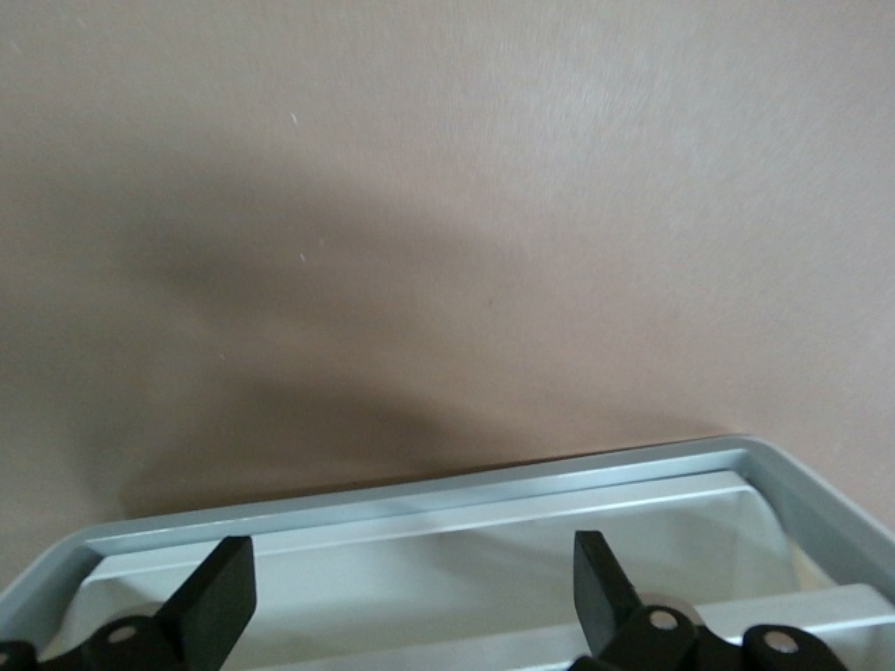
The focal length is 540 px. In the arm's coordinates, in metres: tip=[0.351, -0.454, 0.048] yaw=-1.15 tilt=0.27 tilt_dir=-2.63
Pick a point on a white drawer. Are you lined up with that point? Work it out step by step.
White drawer: at (420, 492)
Where the gripper would land: (421, 446)
Gap right in the picture ~ 0.000 m
Gap up in the picture ~ -0.011 m
Picture right, in the arm's axes = (cos(yaw), sin(yaw)) = (cos(-1.15), sin(-1.15)) = (0.408, -0.913)
Picture up, in the arm's axes = (-sin(yaw), cos(yaw)) = (0.913, 0.408)
Move = gap right * picture right + gap up * picture up = 0.000 * (0.408, -0.913) + (-0.011) * (0.913, 0.408) = (-0.010, -0.004) m
Target = tip + move = (0.351, -0.454) + (-0.010, -0.004) = (0.341, -0.458) m
Length of the move = sqrt((-0.010)**2 + (-0.004)**2) = 0.011 m
Lined up (within 0.02 m)? 0.011 < 0.02, so yes
